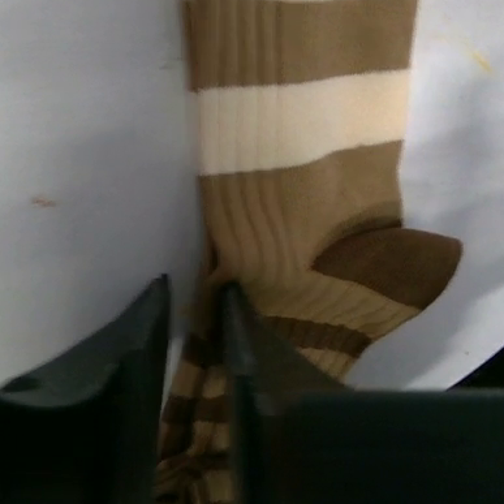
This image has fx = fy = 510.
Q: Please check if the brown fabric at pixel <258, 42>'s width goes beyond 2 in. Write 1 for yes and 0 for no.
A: 0
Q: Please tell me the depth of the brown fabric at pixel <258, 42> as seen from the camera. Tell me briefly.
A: Close to 5.4 in.
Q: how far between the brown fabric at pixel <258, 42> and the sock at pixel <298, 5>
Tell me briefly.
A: roughly 0.6 in
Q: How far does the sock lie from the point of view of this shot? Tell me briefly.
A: It's roughly 5.5 in from the lens.
